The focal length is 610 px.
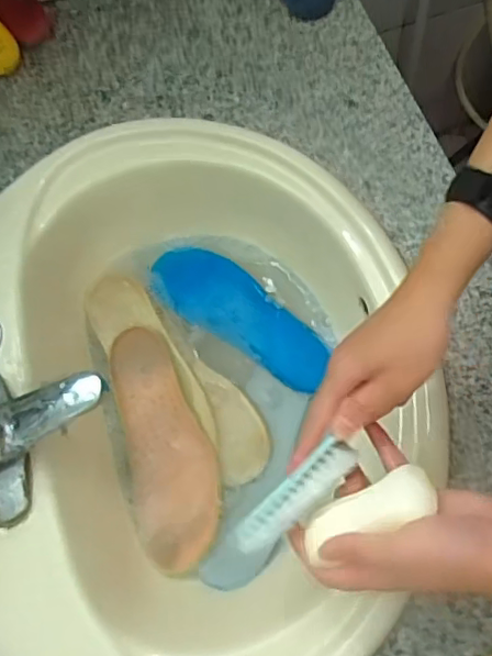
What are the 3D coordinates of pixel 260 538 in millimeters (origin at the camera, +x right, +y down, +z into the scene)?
(14, 130, 418)

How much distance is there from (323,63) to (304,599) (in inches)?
20.17

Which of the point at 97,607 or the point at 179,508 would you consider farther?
the point at 179,508

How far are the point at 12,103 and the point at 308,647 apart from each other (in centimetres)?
58.7

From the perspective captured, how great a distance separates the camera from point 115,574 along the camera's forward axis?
571 mm

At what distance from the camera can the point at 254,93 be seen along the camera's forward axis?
643 millimetres

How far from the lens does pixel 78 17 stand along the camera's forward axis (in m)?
0.684

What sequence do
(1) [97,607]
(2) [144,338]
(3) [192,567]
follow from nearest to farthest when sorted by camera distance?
(1) [97,607], (3) [192,567], (2) [144,338]

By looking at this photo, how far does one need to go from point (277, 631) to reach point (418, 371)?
25.3 centimetres

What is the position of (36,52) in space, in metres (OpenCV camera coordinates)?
(-0.231, -0.313, 0.691)

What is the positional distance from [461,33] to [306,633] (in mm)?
1014

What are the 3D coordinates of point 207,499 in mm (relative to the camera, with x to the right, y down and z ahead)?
(-30, 154, 620)

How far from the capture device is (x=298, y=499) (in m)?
0.415

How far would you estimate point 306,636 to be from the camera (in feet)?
1.658

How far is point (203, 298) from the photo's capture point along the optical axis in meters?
0.672

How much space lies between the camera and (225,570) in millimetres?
594

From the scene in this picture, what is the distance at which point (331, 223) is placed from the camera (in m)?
0.595

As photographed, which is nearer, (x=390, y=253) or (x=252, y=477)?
(x=390, y=253)

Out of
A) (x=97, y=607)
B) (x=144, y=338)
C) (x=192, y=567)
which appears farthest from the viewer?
(x=144, y=338)

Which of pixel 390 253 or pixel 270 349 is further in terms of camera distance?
pixel 270 349

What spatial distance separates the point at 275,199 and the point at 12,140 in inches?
11.07

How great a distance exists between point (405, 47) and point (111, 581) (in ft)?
3.185

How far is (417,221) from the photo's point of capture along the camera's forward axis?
58.2 centimetres
